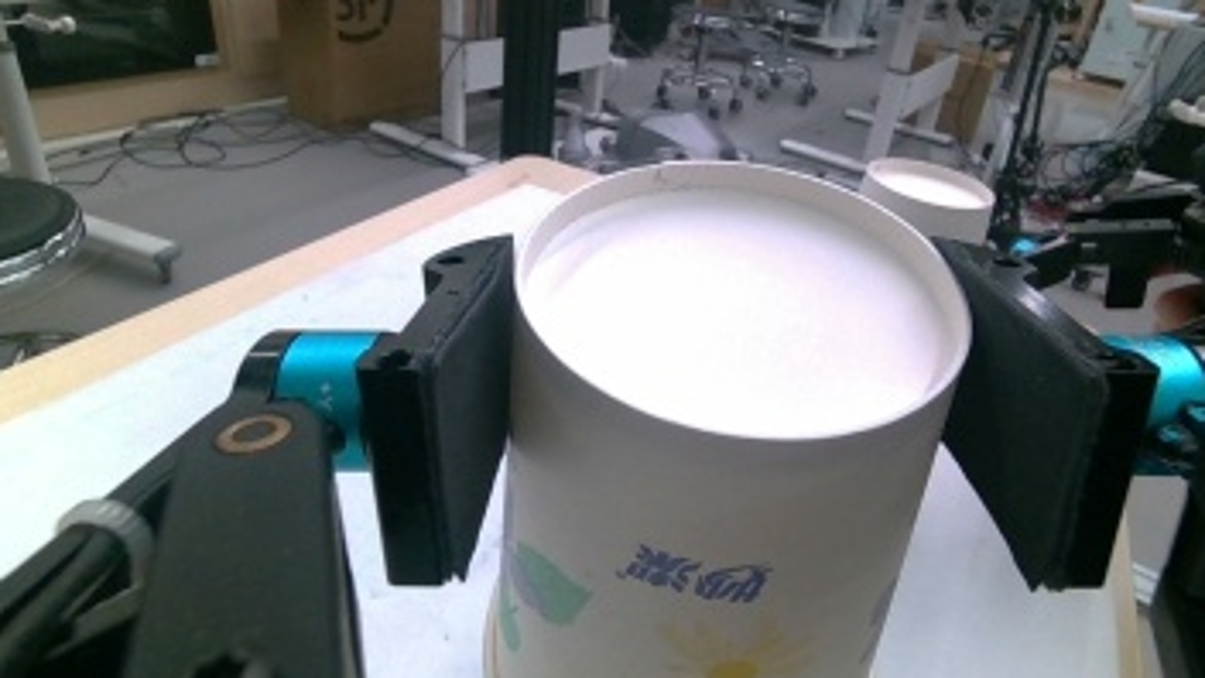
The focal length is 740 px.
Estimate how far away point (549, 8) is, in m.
1.37
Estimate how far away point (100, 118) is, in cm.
216.4
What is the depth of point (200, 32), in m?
2.35
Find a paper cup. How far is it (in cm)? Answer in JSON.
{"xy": [922, 190], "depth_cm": 30.1}
